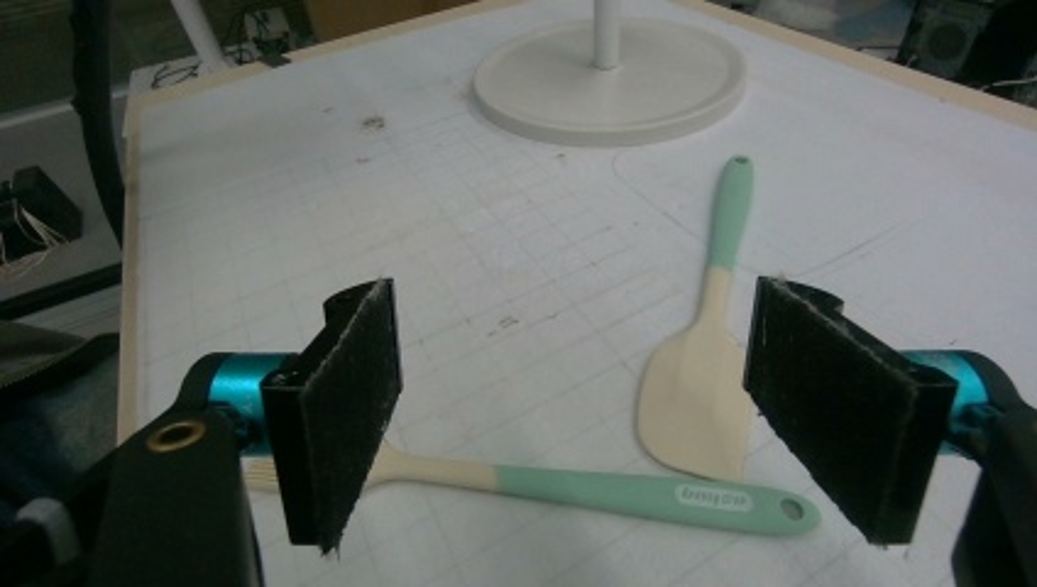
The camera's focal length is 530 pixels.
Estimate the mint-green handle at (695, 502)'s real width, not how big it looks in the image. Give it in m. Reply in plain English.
I'd estimate 0.012 meters.

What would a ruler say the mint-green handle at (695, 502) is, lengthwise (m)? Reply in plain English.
0.105 meters or so.

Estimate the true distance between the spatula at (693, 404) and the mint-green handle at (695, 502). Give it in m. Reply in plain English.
Best guess: 0.042 meters.

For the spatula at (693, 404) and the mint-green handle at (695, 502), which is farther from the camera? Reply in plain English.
The spatula, it's more distant.

